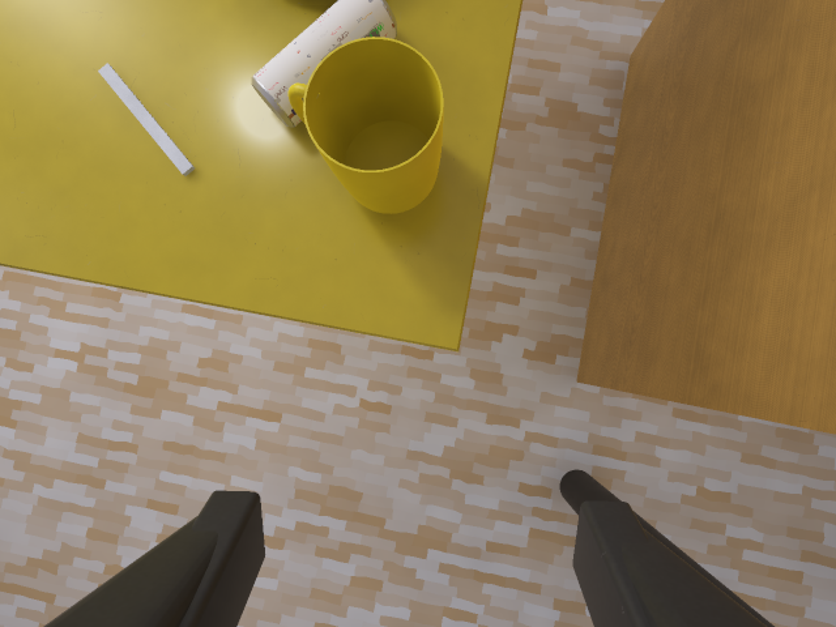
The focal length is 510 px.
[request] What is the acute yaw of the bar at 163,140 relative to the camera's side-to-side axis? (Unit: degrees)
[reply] 50°
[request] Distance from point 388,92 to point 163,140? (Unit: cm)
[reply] 22.4 centimetres
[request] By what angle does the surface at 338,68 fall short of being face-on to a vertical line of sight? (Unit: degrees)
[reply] 90°
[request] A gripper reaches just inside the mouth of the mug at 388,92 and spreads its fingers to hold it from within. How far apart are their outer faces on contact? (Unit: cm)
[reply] 9.5 centimetres
